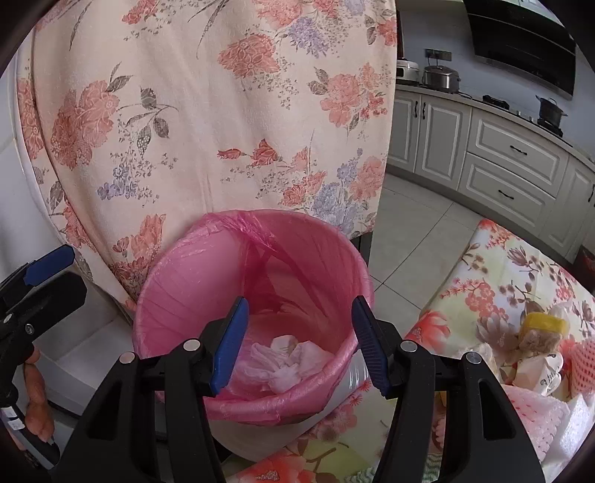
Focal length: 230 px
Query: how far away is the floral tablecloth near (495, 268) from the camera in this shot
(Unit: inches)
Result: 10.1
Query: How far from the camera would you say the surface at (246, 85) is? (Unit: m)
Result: 0.250
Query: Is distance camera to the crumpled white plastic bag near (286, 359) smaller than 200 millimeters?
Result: no
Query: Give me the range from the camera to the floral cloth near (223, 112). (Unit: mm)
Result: 261
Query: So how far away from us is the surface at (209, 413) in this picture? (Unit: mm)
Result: 117
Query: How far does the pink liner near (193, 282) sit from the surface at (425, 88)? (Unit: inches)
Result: 67.8
